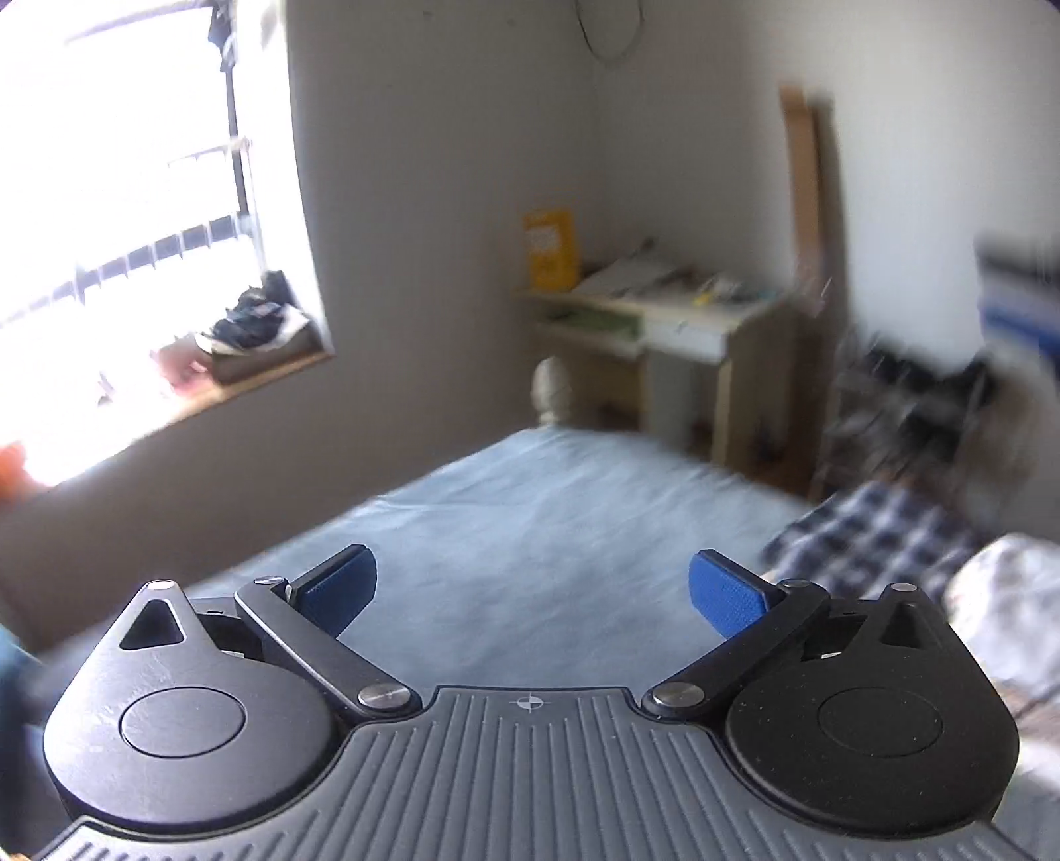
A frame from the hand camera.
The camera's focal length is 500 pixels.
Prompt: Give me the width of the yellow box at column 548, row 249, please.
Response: ~18.0 centimeters

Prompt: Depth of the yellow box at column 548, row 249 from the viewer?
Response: ~161.8 centimeters

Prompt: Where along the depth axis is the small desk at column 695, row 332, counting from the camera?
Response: ~133.7 centimeters

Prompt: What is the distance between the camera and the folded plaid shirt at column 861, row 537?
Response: ~53.3 centimeters

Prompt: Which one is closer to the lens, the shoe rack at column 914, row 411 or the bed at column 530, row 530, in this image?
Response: The bed

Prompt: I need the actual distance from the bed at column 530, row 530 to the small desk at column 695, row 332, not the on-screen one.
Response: ~82.1 centimeters

